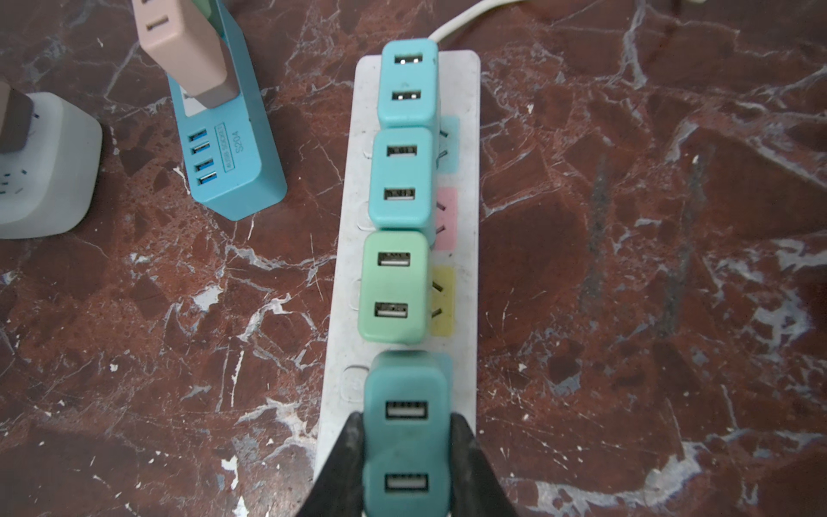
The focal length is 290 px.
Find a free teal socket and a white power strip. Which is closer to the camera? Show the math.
Free teal socket: pixel (406, 472), depth ~ 8.3 cm
White power strip: pixel (351, 354), depth ~ 15.3 cm
Comparison: 8.3 < 15.3
Closer: free teal socket
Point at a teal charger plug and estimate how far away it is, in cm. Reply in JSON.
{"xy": [228, 146], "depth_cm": 18.8}
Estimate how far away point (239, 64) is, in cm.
20.7
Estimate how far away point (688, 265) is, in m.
0.17
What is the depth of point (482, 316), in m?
0.18
